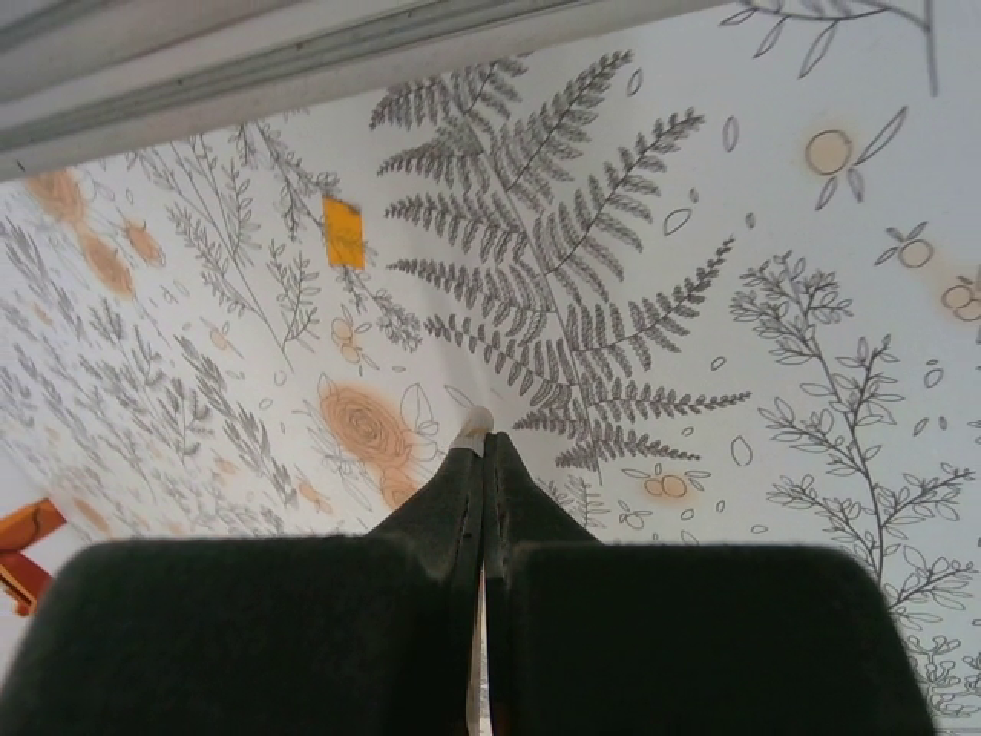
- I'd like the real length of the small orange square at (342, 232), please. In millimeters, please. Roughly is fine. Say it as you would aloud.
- Twenty-two millimetres
